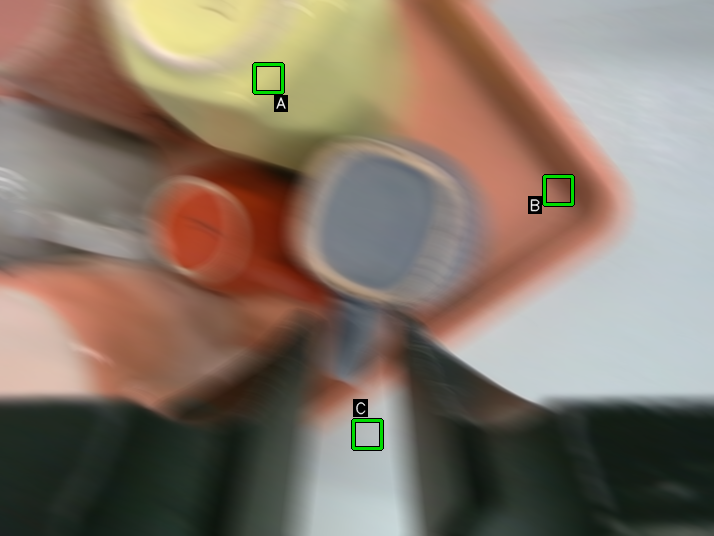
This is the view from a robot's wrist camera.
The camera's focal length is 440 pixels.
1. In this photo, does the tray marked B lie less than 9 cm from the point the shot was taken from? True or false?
false
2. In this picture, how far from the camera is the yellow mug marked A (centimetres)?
10.6
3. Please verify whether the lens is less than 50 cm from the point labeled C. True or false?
true
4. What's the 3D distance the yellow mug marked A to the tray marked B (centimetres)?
13.8
